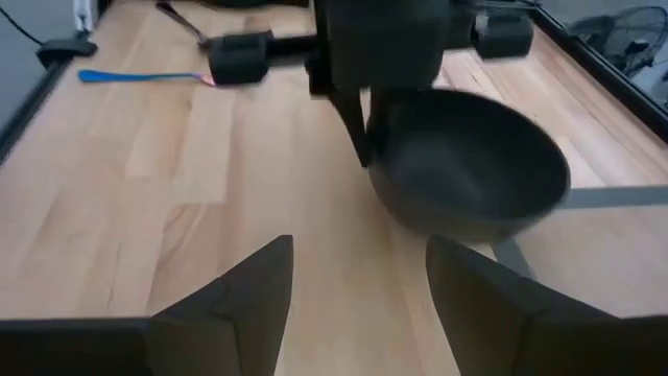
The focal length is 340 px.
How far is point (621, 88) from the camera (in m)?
0.47
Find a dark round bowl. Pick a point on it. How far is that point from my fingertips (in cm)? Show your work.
Where the fingertips would meet: pixel (363, 248), depth: about 10.9 cm
Dark round bowl: pixel (470, 166), depth: about 30.0 cm
Ahead = object depth - fingertip depth = 30.0 - 10.9 = 19.1 cm
Right of the fingertips: about 11.3 cm
Down from the fingertips: about -4.0 cm
Straight-line distance = sqrt(ahead^2 + right^2 + down^2) = sqrt(19.1^2 + 11.3^2 + (-4.0)^2) = 22.5 cm
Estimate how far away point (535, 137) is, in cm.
27.7
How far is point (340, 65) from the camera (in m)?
0.16
